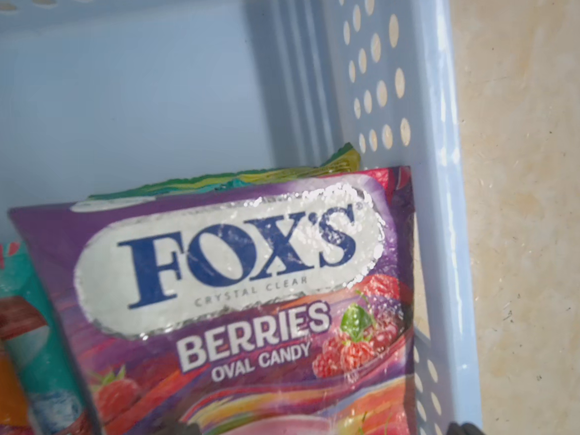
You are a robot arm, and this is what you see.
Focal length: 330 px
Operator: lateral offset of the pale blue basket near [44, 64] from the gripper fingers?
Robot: Left by 120 mm.
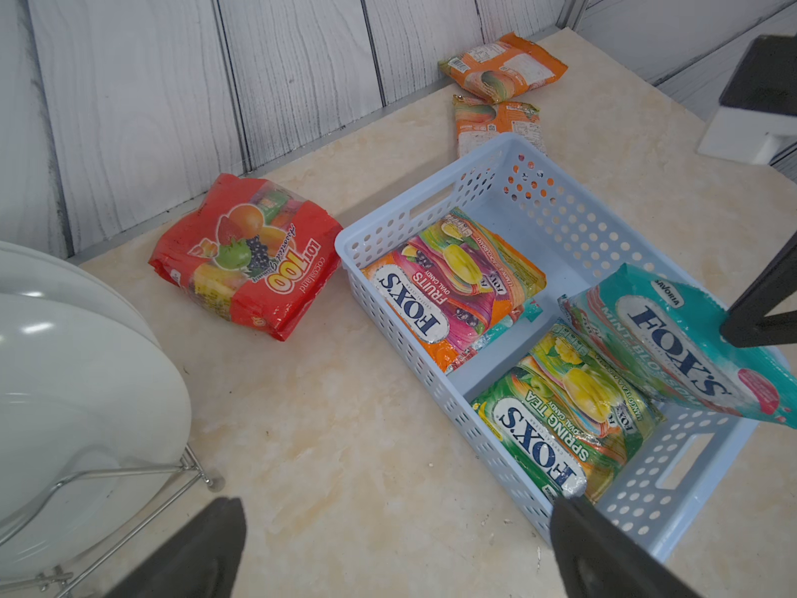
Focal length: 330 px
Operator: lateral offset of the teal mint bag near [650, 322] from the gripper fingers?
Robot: Right by 185 mm.
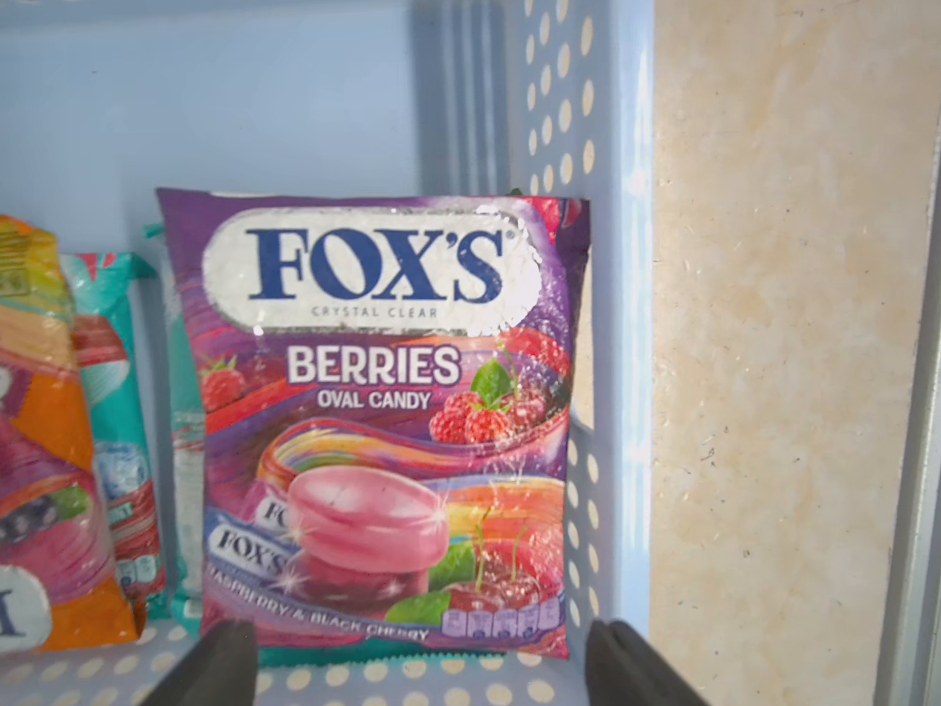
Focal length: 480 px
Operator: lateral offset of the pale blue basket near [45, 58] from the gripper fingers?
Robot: Left by 137 mm.
